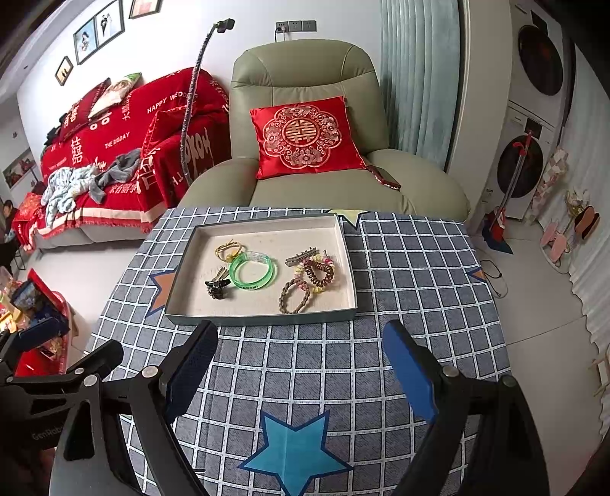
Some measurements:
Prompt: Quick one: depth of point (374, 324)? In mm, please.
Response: about 321mm

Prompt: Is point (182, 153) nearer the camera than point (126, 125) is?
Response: yes

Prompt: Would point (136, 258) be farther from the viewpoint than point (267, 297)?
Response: yes

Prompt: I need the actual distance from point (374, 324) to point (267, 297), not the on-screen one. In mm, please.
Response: about 168mm

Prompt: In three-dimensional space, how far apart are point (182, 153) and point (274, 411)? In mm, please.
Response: about 856mm

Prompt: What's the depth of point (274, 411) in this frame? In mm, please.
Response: about 249mm

